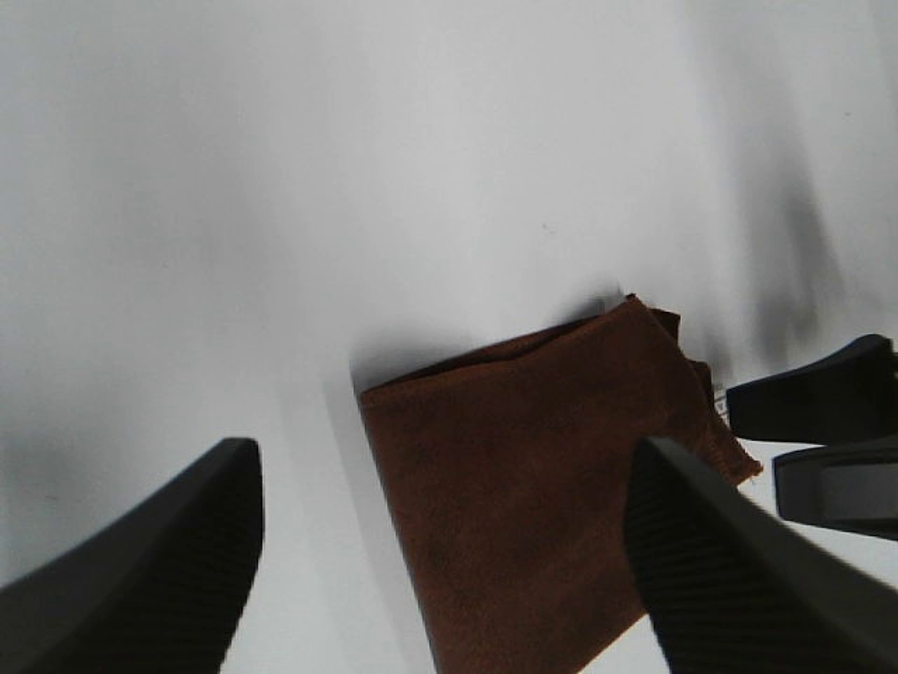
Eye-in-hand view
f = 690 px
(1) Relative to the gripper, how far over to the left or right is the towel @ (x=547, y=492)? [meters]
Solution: 0.047 meters to the right.
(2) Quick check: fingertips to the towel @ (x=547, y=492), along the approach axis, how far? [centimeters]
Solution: That'd be 15.2 centimeters.
